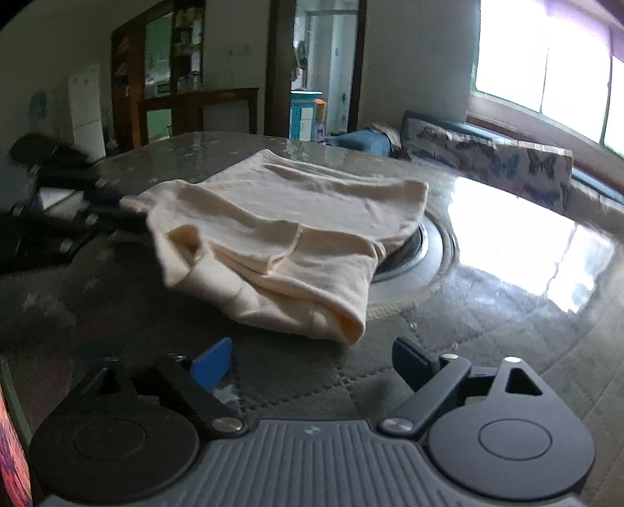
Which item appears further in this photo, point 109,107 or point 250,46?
point 109,107

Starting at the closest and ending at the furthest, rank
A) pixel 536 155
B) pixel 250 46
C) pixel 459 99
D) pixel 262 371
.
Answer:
pixel 262 371
pixel 536 155
pixel 459 99
pixel 250 46

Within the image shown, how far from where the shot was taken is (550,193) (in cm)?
123.5

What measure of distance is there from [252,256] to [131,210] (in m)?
0.105

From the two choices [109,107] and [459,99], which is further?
[109,107]

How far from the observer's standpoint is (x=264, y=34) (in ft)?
5.953

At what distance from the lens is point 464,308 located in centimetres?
20.3

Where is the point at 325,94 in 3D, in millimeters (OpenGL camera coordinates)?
(186, 2602, -3685)

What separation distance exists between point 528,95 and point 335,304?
281.3cm

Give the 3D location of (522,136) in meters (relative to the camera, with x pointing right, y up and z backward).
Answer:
(1.521, 0.985, -1.521)

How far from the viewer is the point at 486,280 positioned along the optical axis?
9.29 inches

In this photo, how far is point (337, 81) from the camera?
369.4cm

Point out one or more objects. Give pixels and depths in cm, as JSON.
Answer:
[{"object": "table", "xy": [486, 312], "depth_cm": 20.0}]

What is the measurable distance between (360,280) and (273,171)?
0.294m

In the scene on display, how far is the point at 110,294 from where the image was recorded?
188mm

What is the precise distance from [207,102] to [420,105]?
5.001 feet

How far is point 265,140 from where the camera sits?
0.637m

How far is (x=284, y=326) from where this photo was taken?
0.542 feet
